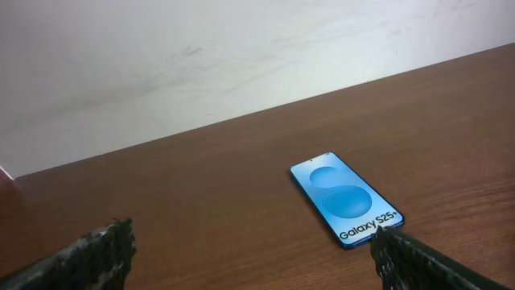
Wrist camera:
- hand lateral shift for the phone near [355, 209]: right 11.3cm
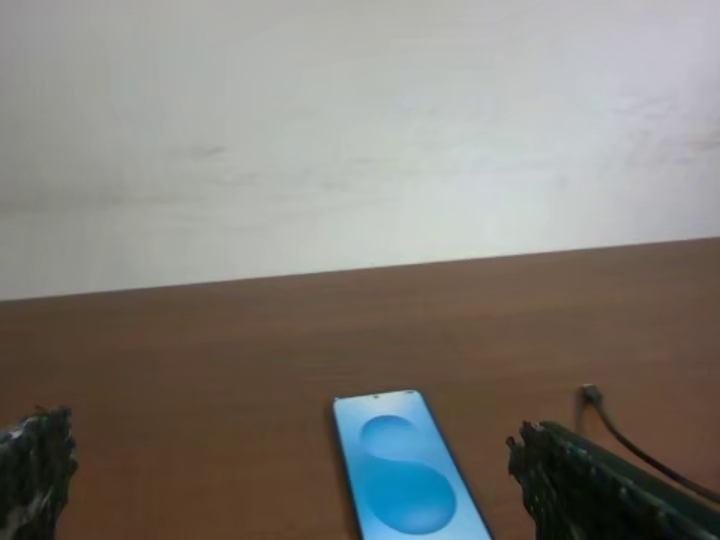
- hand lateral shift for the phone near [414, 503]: right 7.0cm
